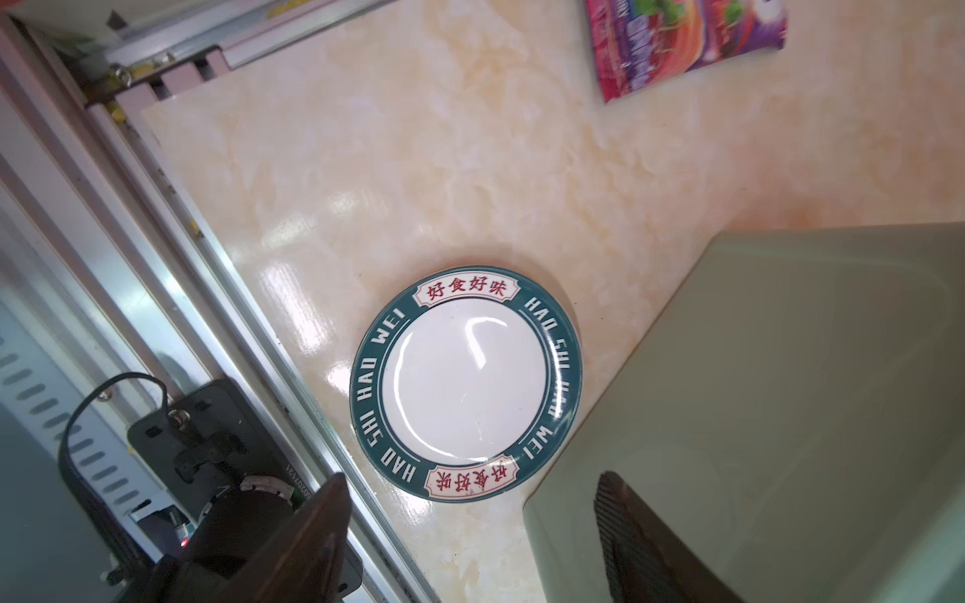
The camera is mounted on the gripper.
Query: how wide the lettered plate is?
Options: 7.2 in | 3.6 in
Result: 7.2 in
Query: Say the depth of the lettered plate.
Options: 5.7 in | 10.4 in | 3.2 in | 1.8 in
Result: 10.4 in
